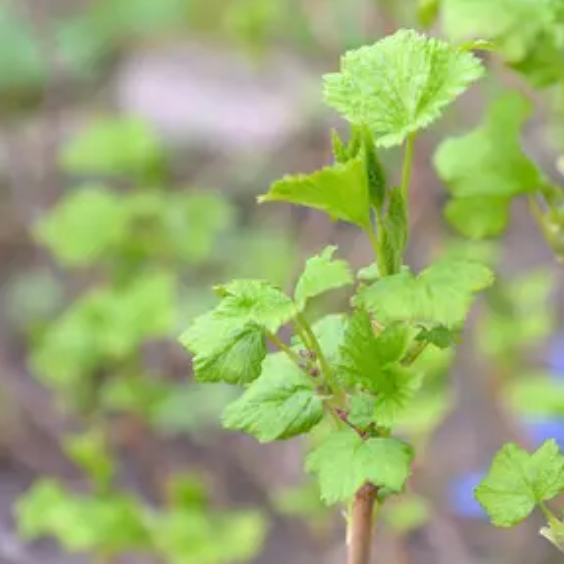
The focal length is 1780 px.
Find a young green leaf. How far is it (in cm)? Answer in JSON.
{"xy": [399, 83], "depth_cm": 38.4}
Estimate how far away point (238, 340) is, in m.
0.393
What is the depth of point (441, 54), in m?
0.386
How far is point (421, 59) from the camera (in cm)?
38.6
